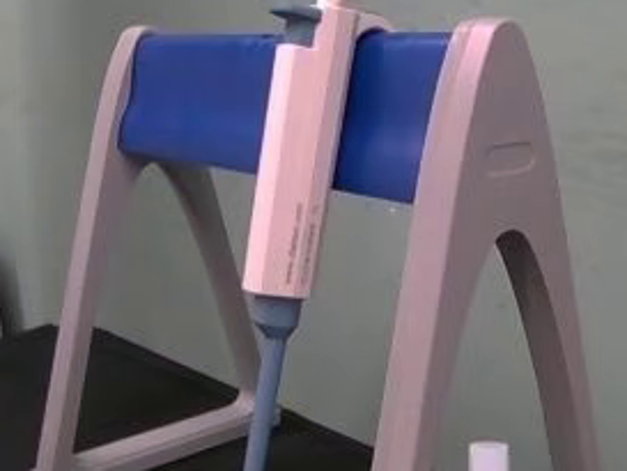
Prompt: Are the camera and point (511, 56) separated by more than 0.19 m? True or false?
Response: true

Prompt: Would you say point (559, 70) lies more than 1.6 m from where the camera is? True or false?
Response: false

Prompt: Which is closer to the camera if you compare point (320, 341) and point (47, 205)?
Response: point (320, 341)

Prompt: Depth check: is point (141, 410) in front of point (97, 56) from the camera's point of view? True or false?
Response: true

Prompt: Tell me how far into the scene point (607, 19) sits, measured from the camera. Use m. Digits only.
Response: 0.702

Prompt: Using depth, how far is point (47, 205) from point (320, 341)? Use m. Digits only.
Response: 0.690

Prompt: Based on this photo, what's the distance between point (607, 19) and point (141, 410)? Use m. Digits only.
Response: 0.469

